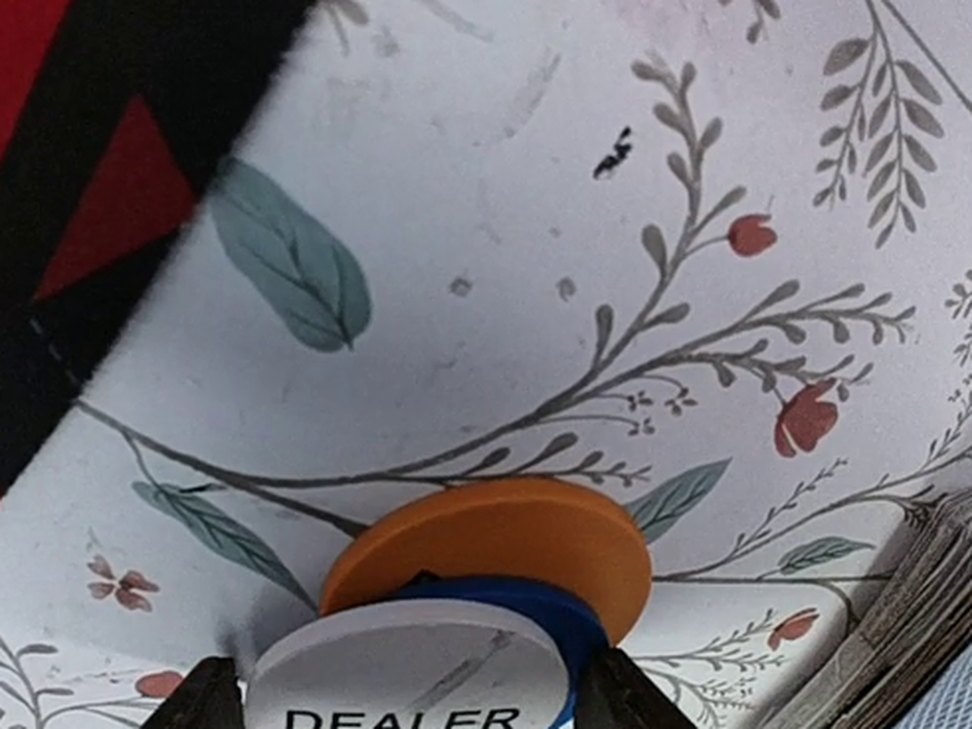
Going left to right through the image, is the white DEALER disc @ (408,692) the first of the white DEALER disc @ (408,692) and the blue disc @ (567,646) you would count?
yes
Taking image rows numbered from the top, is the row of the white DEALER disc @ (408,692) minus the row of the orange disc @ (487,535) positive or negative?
positive
